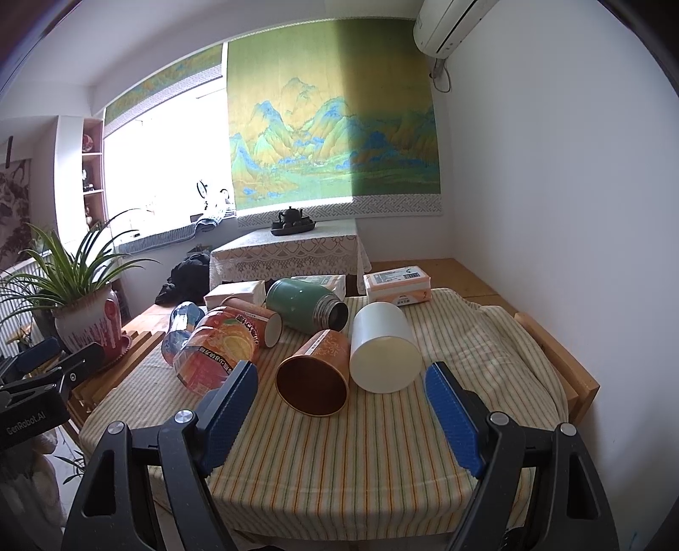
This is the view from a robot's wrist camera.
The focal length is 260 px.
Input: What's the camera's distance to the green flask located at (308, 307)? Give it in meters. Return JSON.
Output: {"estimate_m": 0.365}
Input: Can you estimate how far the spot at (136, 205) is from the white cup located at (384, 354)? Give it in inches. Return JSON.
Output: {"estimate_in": 130.1}
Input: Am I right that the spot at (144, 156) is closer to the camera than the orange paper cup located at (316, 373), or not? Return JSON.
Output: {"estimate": false}
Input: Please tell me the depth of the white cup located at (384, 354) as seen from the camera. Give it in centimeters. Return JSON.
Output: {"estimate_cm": 25.3}
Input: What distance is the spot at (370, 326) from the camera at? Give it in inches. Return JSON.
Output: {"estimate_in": 10.9}
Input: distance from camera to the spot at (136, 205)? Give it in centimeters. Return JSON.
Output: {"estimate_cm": 221.9}
